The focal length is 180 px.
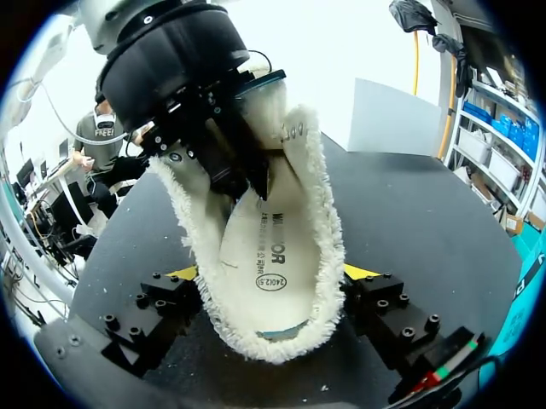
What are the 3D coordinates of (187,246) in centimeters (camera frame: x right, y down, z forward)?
(-7.3, 3.6, 13.5)

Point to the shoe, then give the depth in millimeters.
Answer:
(320, 221), 93 millimeters

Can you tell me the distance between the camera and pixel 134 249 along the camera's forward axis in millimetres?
135

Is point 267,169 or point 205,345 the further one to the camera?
point 267,169

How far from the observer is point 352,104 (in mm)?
252

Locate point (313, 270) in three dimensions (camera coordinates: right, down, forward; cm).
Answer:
(2.3, 3.9, 9.9)

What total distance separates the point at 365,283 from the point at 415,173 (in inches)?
11.54

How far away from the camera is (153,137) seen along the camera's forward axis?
0.101 metres

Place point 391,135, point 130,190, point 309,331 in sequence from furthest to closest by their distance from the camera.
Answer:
point 391,135 → point 130,190 → point 309,331

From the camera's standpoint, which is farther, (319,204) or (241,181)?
(241,181)

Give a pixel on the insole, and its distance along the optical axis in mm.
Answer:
(260,256), 112 mm

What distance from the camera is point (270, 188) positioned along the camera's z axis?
14.6cm

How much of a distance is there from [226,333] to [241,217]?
0.285 ft

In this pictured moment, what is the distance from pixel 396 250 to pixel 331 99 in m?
0.320

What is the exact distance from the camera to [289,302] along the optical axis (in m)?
0.086

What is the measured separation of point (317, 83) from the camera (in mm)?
359

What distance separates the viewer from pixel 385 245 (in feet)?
0.451

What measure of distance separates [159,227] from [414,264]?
0.250m

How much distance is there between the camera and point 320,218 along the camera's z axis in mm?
93
